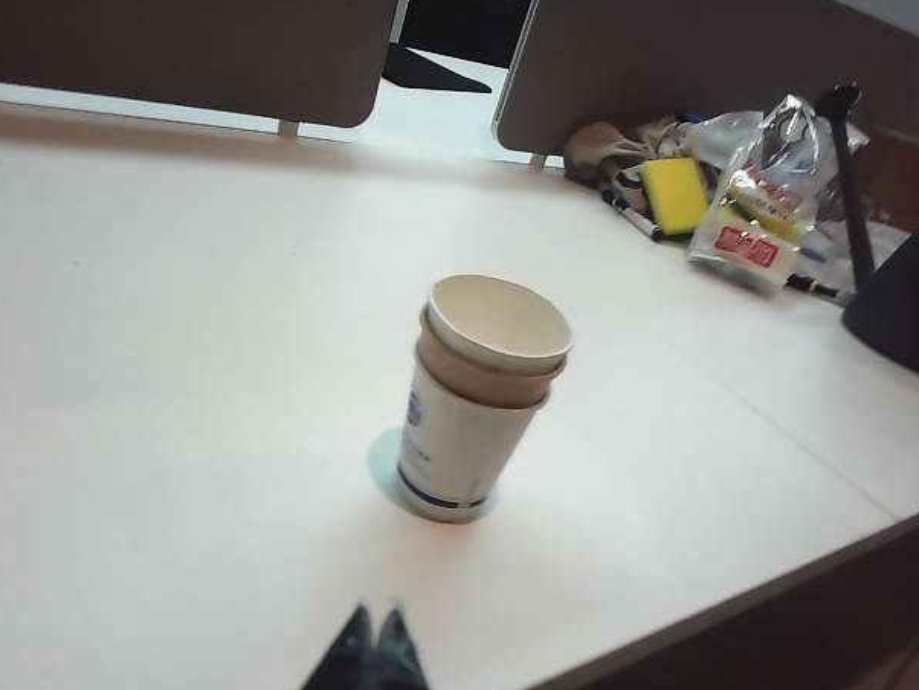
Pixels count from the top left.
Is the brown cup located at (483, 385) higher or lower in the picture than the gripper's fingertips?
Higher

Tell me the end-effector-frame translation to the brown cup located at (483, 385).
Right: 2.5 cm, down: 8.4 cm, forward: 20.5 cm

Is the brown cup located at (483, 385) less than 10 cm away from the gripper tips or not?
No

